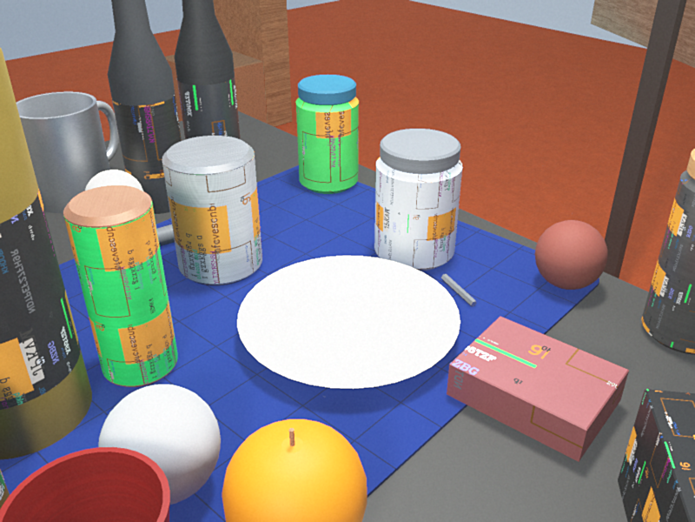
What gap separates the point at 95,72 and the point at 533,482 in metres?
4.396

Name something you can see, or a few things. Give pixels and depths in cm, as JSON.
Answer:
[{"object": "ball", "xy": [168, 434], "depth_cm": 36.0}]

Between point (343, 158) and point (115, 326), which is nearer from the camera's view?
point (115, 326)

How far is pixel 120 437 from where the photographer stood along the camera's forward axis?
1.181ft

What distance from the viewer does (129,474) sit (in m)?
0.332

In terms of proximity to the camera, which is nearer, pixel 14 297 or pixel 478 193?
pixel 14 297

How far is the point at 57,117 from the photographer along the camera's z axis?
0.658 meters

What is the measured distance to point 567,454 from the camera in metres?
0.422

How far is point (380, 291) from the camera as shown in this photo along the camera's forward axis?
1.860ft

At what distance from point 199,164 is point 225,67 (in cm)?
20.9

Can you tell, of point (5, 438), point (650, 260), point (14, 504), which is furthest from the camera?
point (650, 260)

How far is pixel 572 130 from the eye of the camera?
3402mm

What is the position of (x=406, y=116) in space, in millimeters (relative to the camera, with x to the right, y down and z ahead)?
(307, -756, 3579)

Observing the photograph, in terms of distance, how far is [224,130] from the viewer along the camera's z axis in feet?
2.392

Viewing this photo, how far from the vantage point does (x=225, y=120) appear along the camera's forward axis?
725 mm

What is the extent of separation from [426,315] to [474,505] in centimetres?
16.8

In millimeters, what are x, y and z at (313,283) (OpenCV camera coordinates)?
(-29, 18, 571)

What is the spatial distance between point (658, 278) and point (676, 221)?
0.050m
